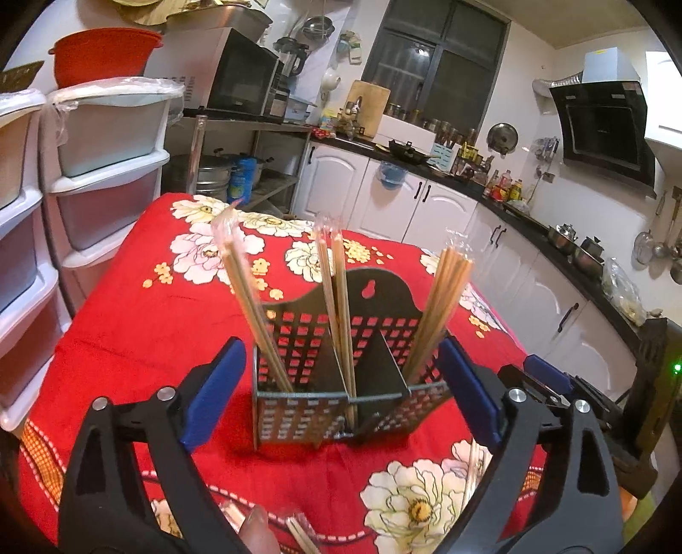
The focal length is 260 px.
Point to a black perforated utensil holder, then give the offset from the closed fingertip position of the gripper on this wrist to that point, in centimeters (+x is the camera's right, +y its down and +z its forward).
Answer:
(341, 396), offset (0.1, 4.7, 2.8)

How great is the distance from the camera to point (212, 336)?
28.1cm

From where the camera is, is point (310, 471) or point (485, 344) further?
point (485, 344)

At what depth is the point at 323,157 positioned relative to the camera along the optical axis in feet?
5.362

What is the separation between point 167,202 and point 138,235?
124 millimetres

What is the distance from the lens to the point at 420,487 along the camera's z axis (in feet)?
0.622

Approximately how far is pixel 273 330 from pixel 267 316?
1.5 cm

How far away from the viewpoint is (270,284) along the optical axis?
1.283 ft

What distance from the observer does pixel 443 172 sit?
5.747ft

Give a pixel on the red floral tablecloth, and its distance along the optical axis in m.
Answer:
(141,323), 0.250 m

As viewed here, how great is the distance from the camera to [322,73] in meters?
1.552

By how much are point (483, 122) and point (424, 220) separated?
1174mm

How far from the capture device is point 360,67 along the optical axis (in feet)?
5.615

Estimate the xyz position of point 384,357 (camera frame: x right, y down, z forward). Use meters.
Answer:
(0.038, 0.072, 0.213)

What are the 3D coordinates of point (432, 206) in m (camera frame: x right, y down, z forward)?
(0.632, -0.454, 1.689)

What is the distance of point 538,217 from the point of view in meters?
1.544

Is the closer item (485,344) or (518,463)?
(518,463)

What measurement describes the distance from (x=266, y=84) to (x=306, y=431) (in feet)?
3.482

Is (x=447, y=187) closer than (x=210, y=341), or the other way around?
(x=210, y=341)
